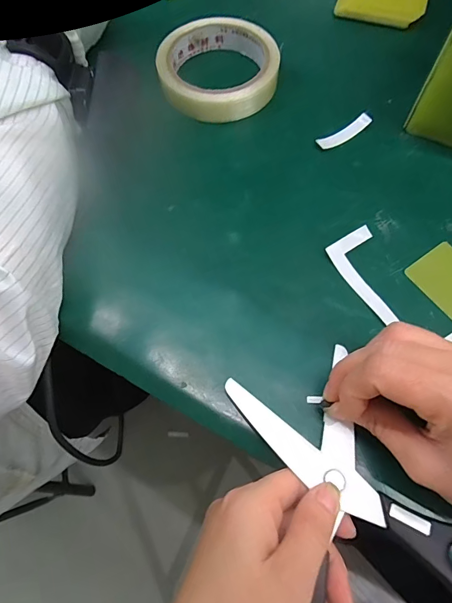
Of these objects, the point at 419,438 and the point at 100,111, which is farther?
the point at 100,111

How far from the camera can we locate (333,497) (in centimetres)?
18.8

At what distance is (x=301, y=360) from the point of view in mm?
232

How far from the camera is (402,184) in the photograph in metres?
0.280

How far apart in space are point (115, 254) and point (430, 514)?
23.3cm

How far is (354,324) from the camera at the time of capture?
0.239 meters

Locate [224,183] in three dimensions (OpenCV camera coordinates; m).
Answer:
(-0.001, -0.088, 0.285)

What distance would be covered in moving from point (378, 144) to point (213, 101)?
133 millimetres

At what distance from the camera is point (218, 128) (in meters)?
0.304

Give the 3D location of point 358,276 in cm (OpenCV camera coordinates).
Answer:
(8.8, -1.7, 25.2)

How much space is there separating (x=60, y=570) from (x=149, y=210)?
891 millimetres

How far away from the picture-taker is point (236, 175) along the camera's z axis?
0.288 meters

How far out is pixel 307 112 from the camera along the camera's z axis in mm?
307

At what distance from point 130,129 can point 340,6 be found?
23.5cm

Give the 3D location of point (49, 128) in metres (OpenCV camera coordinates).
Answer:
(-0.108, -0.106, 0.233)

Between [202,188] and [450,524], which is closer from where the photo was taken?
[450,524]

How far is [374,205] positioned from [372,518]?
200mm

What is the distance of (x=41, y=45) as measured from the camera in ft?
0.810

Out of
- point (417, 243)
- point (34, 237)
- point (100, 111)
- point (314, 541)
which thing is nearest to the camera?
point (314, 541)

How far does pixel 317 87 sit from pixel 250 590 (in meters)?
0.342

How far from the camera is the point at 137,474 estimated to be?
0.861 meters

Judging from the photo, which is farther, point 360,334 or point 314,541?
point 360,334

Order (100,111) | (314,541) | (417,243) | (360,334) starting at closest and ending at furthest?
(314,541)
(360,334)
(417,243)
(100,111)
